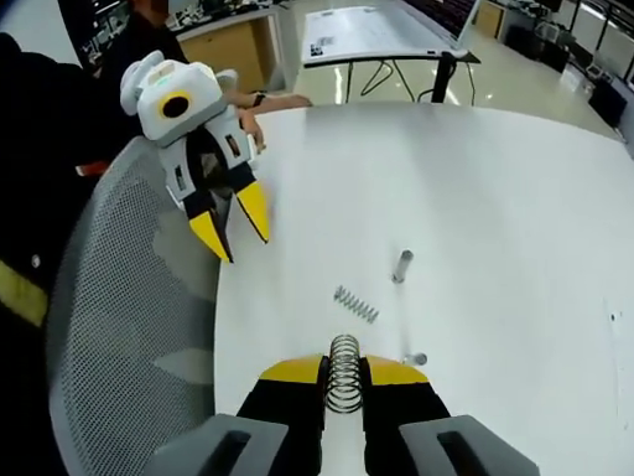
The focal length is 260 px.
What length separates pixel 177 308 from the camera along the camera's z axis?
28.1cm

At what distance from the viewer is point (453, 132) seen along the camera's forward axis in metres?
0.41

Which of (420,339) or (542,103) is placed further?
(542,103)

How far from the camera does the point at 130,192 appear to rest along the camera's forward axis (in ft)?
0.79

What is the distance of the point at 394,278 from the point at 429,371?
0.11 meters

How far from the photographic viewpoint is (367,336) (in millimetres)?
260

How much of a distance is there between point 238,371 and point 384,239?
0.764 feet

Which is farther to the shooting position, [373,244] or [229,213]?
[229,213]

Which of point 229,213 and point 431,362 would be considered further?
point 229,213

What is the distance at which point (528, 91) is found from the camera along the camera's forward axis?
192.8cm

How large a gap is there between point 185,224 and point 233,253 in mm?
77

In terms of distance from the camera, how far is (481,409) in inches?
7.73

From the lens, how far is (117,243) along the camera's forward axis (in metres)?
0.23

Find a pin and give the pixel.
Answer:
[417, 361]

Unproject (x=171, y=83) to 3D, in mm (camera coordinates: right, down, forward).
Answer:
(-115, -119, 155)

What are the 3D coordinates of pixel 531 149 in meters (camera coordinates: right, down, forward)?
(0.427, -0.184, 0.374)

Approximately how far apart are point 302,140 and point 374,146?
0.12 m

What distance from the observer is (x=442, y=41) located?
306mm
